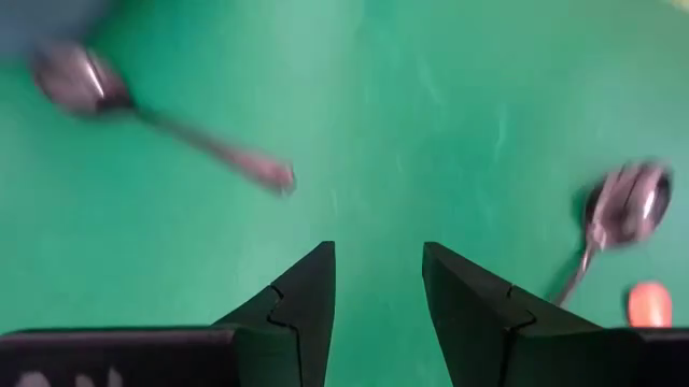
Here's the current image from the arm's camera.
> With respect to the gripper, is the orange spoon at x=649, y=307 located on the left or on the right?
Easy: right.
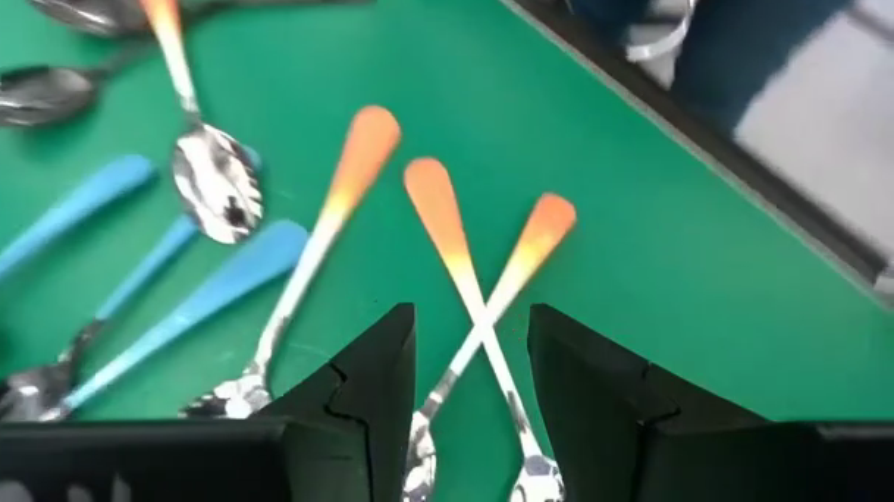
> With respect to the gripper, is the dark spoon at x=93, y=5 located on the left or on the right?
Easy: left.
